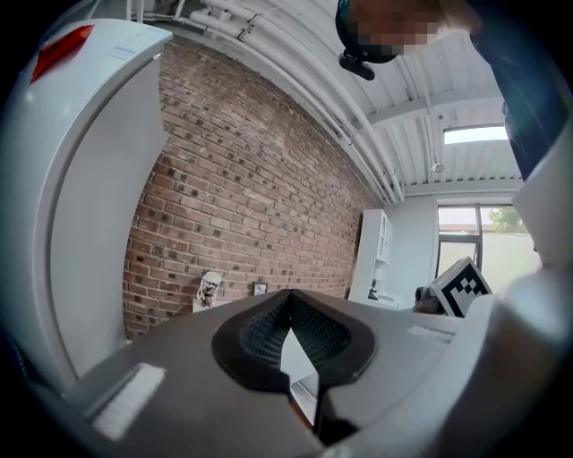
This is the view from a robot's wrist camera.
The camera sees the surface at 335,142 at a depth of 4.6 feet.
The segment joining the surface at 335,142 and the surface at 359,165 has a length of 1.9 feet.
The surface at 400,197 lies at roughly 6.7 feet from the camera.
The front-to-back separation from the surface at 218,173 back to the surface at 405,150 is 2.5 feet.
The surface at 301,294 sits 0.3 feet from the camera.
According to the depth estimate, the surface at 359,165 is 5.6 feet from the camera.
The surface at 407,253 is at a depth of 6.5 feet.
